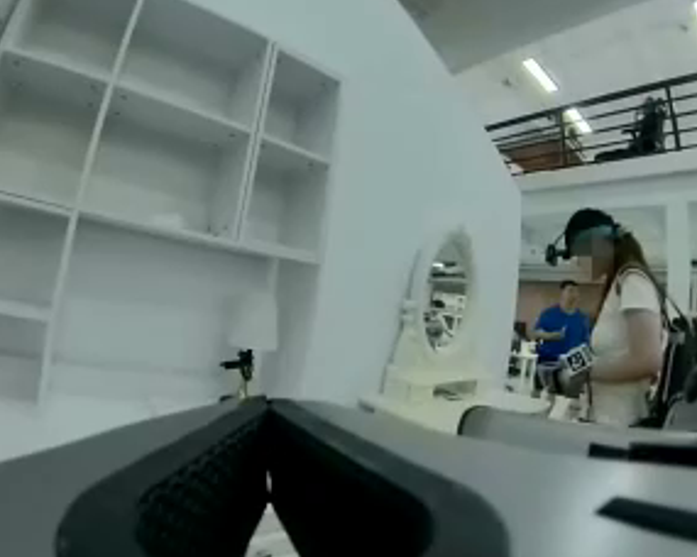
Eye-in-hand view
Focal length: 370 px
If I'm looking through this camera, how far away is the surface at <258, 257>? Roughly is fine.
126 cm
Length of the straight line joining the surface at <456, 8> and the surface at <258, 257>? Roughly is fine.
489 cm
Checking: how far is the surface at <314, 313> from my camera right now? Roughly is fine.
116 cm
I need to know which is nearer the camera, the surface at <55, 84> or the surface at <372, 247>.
the surface at <55, 84>
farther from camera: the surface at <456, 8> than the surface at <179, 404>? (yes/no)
yes
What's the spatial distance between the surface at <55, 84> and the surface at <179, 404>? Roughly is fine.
102 cm
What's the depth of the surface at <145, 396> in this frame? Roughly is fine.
102 cm
